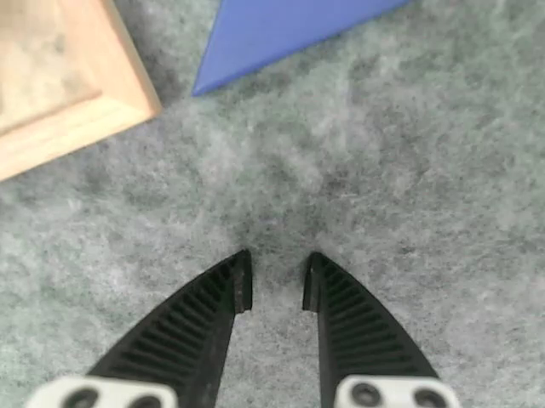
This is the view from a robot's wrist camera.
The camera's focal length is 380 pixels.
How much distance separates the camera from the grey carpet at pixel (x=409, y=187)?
11.4 cm
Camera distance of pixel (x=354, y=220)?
11.7 cm
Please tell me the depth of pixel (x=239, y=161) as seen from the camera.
11.1 cm
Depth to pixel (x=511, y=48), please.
10.2 cm
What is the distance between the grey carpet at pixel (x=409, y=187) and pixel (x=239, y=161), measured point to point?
5.1 cm
